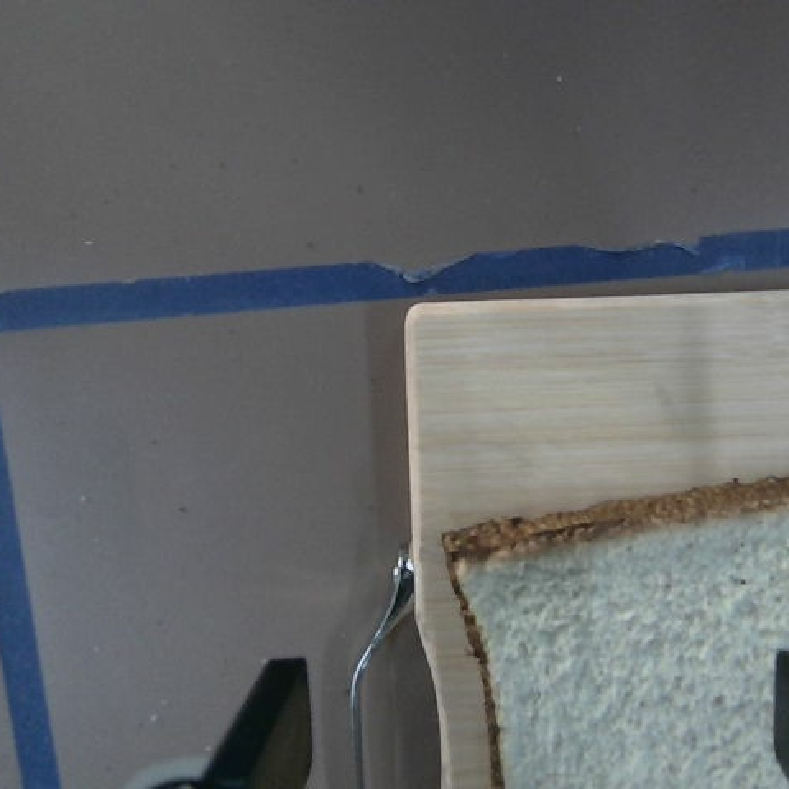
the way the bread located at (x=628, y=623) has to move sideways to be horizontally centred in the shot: left.
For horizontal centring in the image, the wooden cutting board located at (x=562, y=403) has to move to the left.
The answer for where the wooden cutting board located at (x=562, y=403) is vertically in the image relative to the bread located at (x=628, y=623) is up.
